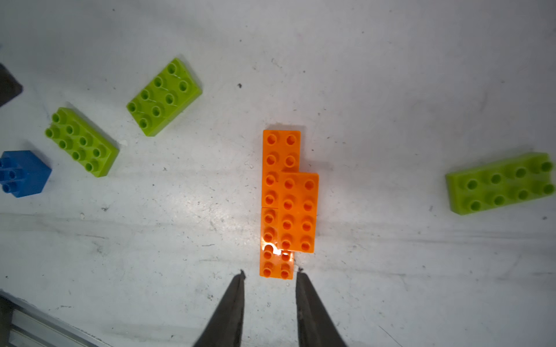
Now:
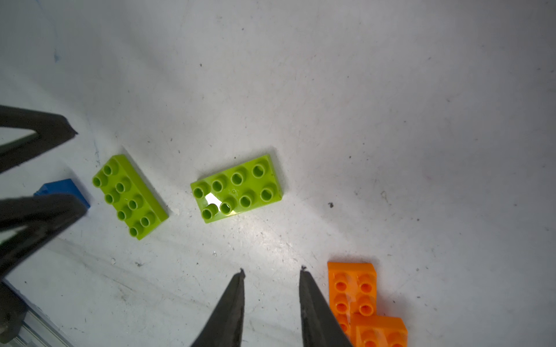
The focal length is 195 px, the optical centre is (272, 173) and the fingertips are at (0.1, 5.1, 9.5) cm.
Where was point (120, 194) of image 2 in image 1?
[71, 139]
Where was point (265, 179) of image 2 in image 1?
[179, 75]
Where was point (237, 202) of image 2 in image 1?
[164, 104]
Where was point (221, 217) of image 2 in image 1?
[158, 124]
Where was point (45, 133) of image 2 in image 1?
out of view
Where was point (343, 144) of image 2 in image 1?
[233, 31]
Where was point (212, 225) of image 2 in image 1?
[156, 143]
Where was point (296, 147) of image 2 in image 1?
[200, 48]
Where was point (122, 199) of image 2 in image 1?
[74, 144]
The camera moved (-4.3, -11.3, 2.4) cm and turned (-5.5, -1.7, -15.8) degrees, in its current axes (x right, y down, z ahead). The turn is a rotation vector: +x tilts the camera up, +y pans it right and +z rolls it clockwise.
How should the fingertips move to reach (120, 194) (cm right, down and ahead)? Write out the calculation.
In image 1: (71, 139)
Lens distortion: small
Corrected for the turn = (71, 139) rotated by (5.5, 1.7, 15.8) degrees = (95, 67)
Shift in y = 67 - 194 = -127 px
Pixels from centre = 67 - 173 = -106 px
Depth = (focal length · move down - pixels from centre · move ahead) / shift = (195 · (-11.3) - (-106) · 2.4) / (-127) = (-2203.5 - (-254.4)) / (-127) = -1949.1 / (-127) = 15.3 cm
Right of the camera = (x - centre x) · depth / focal length = (120 - 272) · 15.3 / 195 = -11.9 cm
Down from the camera = (y - centre y) · depth / focal length = (194 - 173) · 15.3 / 195 = 1.6 cm
Offset = (right, down, depth) - fingertips = (-11.9, 1.6, 15.3) - (0.1, 5.1, 9.5) = (-12.0, -3.5, 5.8) cm
If I closed now, would that point be between the fingertips? no
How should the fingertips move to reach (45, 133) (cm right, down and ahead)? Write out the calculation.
In image 1: out of view, so can't triangulate
Estimated depth ≈ 11.3 cm
Right of the camera = (x - centre x) · depth / focal length = (45 - 272) · 11.3 / 195 = -13.2 cm
Down from the camera = (y - centre y) · depth / focal length = (133 - 173) · 11.3 / 195 = -2.3 cm
Offset = (right, down, depth) - fingertips = (-13.2, -2.3, 11.3) - (0.1, 5.1, 9.5) = (-13.3, -7.4, 1.8) cm
If I closed now, would that point be between the fingertips? no
